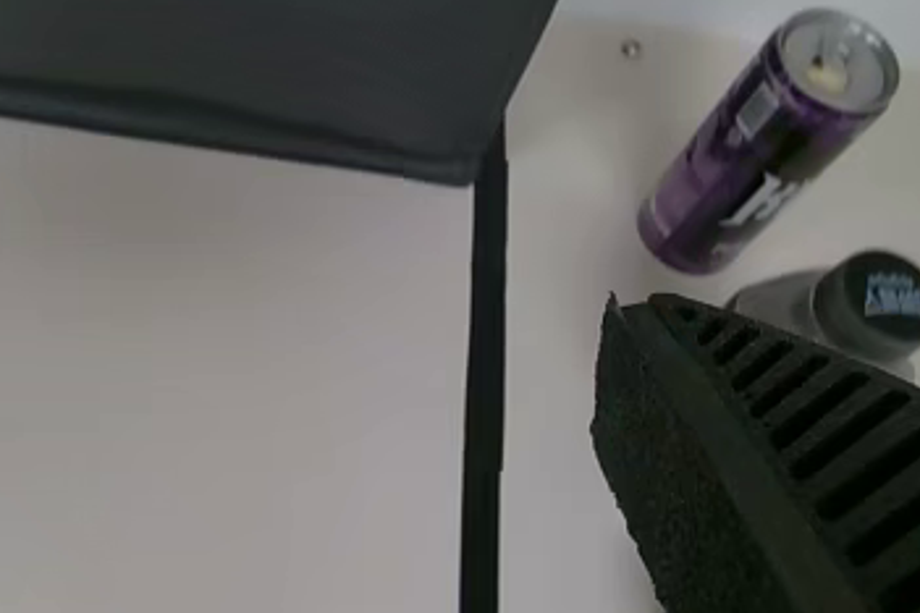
Prompt: If you number the objects in this photo along a horizontal line so that the bottle @ (871,307) gets a smaller number than the black strip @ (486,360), do you start counting from the left or right?
Response: Right

Prompt: To approach the bottle @ (871,307) from the side facing the black strip, do I come in from the right or left, in the camera view?
Response: Left

